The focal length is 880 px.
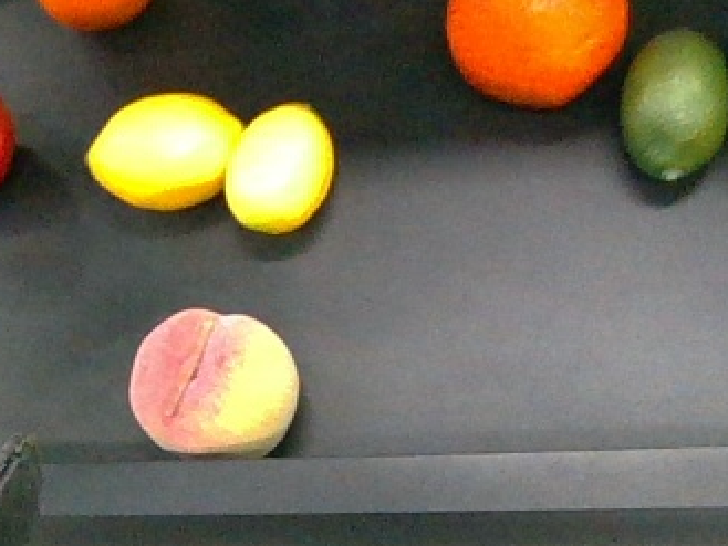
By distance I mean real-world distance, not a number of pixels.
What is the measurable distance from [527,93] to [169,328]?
9.23 inches

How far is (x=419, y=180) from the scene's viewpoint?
1.687 ft

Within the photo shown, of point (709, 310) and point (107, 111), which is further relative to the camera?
point (107, 111)

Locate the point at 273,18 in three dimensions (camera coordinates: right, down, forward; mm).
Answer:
(-61, -171, 590)

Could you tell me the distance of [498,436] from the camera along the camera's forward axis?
44.3 centimetres

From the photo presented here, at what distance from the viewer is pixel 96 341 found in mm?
503

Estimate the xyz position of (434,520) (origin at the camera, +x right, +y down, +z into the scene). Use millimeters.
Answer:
(31, 108, 386)

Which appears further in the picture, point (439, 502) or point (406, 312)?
point (406, 312)

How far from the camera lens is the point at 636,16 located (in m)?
0.544

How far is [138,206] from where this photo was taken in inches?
20.75

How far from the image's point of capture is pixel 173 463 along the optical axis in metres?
0.408

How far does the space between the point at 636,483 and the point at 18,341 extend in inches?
13.79

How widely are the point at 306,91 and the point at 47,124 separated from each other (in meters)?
0.179

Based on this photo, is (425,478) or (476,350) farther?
(476,350)

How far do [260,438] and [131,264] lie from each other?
0.155m

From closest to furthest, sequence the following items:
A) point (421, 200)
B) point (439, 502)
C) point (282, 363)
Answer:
point (439, 502) → point (282, 363) → point (421, 200)

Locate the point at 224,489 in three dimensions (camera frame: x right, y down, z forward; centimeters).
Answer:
(-6.4, 9.9, 39.9)

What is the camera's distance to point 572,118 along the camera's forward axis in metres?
0.515

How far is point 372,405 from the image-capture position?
459 millimetres

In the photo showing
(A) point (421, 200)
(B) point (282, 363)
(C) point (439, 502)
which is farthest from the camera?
(A) point (421, 200)

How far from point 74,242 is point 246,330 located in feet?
0.529

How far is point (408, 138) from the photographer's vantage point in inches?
20.81
